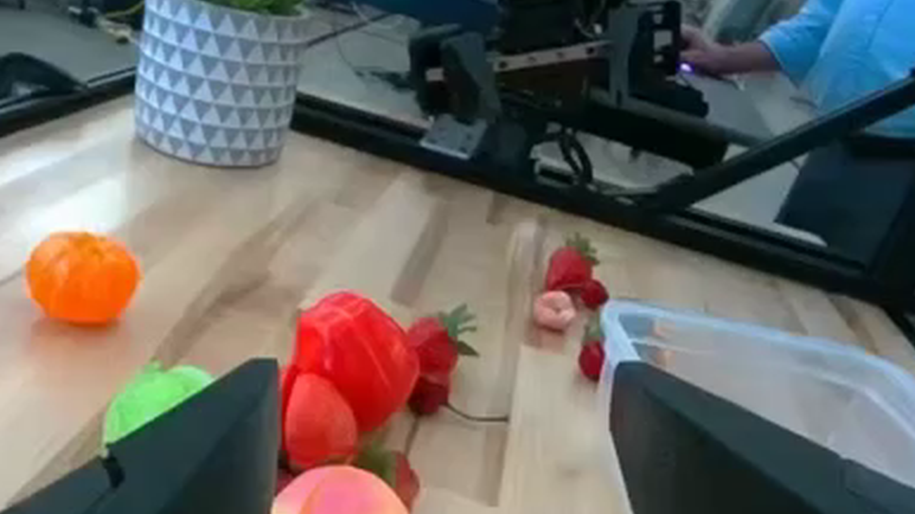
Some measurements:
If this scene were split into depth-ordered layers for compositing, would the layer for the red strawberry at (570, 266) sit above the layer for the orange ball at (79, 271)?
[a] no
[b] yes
a

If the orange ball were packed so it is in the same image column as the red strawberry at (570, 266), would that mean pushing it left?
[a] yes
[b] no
b

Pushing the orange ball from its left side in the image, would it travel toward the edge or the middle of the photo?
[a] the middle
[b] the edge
a

